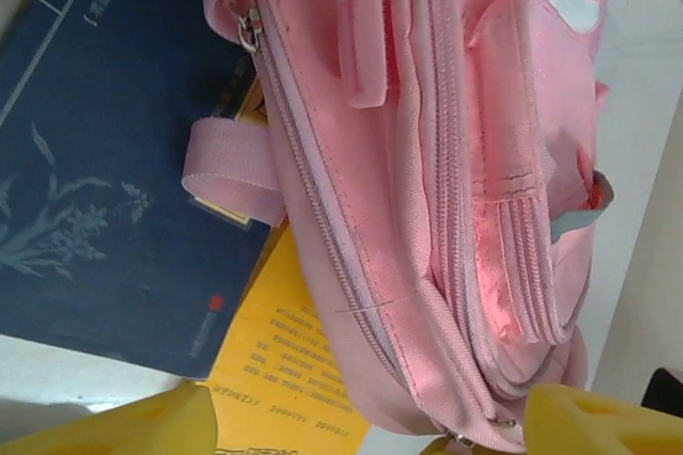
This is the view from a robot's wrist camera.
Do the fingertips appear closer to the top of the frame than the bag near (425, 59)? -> nope
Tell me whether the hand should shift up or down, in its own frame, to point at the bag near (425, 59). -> up
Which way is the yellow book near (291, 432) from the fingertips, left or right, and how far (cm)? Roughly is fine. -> 5 cm to the left
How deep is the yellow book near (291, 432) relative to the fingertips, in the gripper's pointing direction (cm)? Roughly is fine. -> 14 cm
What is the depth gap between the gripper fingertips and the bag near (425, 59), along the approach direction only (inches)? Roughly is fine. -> 3 in
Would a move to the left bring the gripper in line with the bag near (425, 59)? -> nope
